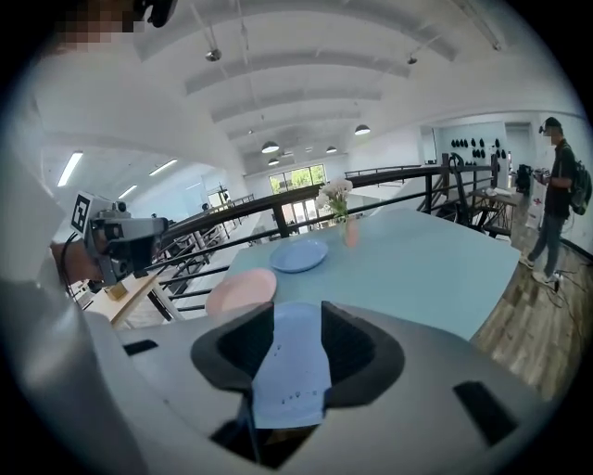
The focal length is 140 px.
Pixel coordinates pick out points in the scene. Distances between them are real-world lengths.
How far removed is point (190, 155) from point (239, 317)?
11.824 feet

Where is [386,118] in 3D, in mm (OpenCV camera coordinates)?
(3121, -4000, 3414)

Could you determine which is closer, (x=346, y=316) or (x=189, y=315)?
(x=346, y=316)

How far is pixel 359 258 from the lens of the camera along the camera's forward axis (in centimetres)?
49.7

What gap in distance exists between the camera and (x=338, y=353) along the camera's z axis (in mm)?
72

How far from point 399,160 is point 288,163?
15.363ft

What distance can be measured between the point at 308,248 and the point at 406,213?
705mm

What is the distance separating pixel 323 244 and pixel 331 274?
0.166 metres

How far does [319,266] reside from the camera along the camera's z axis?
513mm

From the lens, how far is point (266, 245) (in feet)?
2.700

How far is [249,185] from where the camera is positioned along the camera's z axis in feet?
20.501

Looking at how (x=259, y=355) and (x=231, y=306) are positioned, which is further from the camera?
(x=231, y=306)

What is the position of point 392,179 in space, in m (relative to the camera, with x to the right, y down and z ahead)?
(0.751, -0.432, 0.913)

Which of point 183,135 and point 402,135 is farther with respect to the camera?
point 402,135

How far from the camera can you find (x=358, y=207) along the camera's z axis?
97.6 cm

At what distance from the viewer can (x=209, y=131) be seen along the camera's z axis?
299.1cm

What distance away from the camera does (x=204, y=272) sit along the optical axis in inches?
39.88
